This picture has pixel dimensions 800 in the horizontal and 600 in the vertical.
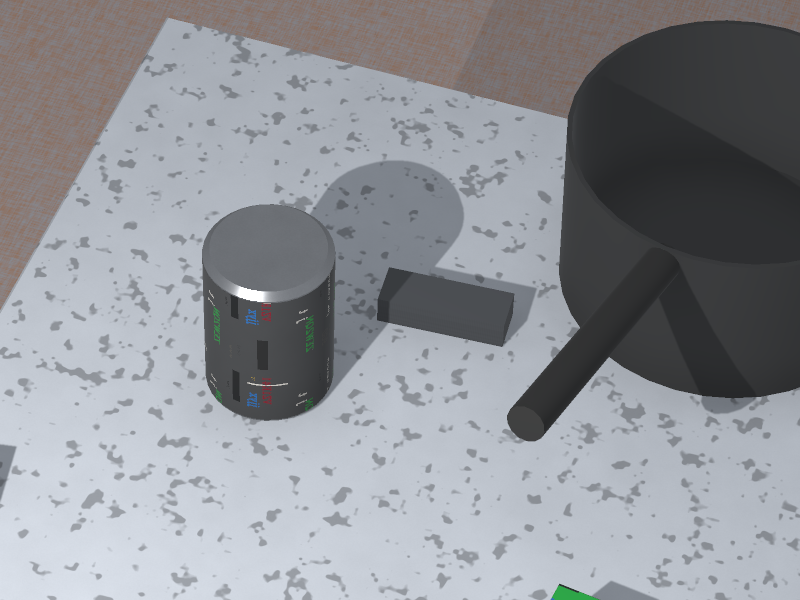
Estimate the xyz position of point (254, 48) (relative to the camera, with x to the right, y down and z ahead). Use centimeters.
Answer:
(-9.3, -16.1, 197.7)

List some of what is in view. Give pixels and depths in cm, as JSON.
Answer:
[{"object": "block", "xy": [445, 307], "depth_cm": 180.8}]

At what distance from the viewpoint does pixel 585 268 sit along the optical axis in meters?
1.785

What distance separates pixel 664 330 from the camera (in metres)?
1.762

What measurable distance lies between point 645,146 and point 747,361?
7.40 inches

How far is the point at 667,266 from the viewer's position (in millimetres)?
1706

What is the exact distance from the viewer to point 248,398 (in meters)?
1.755

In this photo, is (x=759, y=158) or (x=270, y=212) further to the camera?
(x=759, y=158)

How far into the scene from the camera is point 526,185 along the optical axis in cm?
190.3

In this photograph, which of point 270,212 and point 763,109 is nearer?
point 270,212

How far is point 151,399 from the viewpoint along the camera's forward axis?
1.780 metres

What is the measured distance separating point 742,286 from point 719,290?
0.52 inches

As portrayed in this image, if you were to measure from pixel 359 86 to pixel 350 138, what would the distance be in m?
0.047

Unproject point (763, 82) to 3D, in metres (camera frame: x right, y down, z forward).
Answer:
(0.219, -0.131, 1.866)

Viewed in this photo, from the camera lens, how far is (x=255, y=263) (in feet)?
5.591

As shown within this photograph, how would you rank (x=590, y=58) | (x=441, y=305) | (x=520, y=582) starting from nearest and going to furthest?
(x=520, y=582) < (x=441, y=305) < (x=590, y=58)

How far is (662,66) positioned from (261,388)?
0.320 m

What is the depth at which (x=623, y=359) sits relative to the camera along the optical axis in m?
1.801
